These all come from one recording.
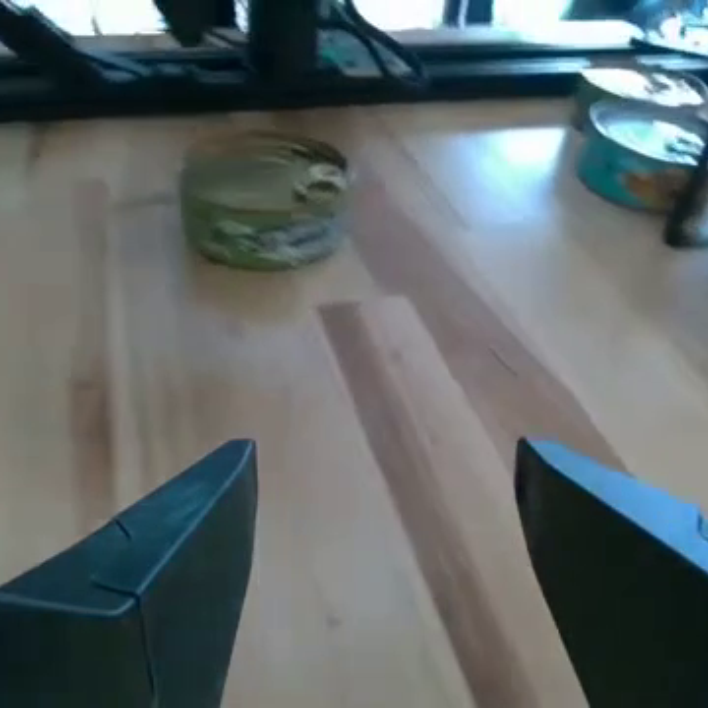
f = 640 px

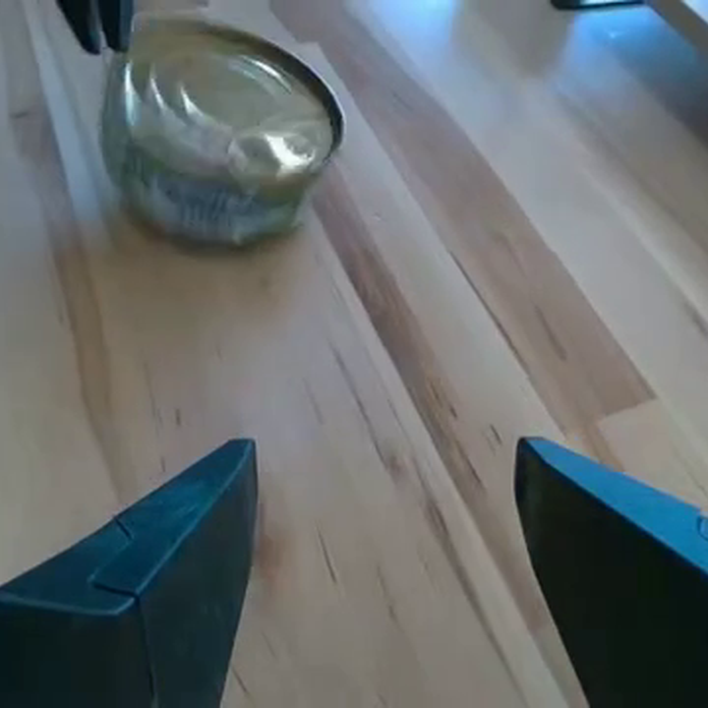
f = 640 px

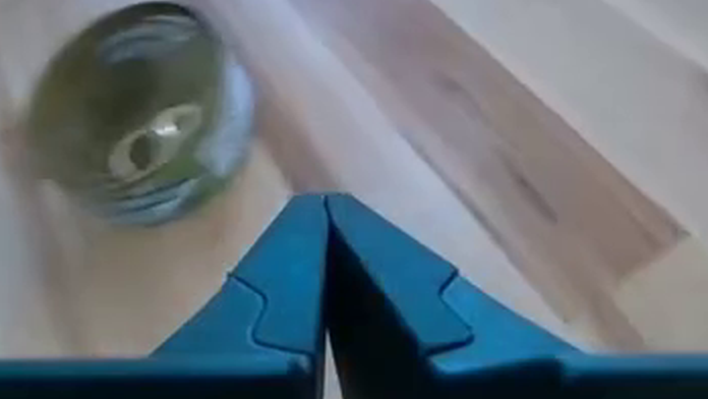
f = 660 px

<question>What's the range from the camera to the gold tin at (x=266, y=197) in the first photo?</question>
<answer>It's about 297 millimetres away.</answer>
